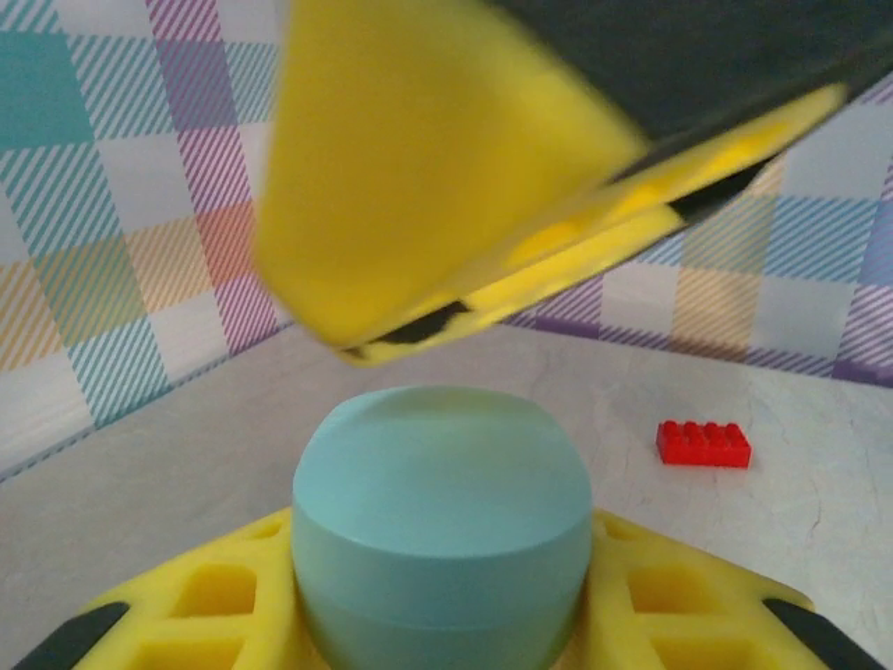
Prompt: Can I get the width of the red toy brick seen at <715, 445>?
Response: 0.033 meters.

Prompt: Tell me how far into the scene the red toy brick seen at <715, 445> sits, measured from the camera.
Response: 0.425 meters.

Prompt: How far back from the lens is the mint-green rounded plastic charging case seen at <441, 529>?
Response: 0.060 meters.

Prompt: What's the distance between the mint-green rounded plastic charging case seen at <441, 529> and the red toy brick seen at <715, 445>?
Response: 0.429 meters.

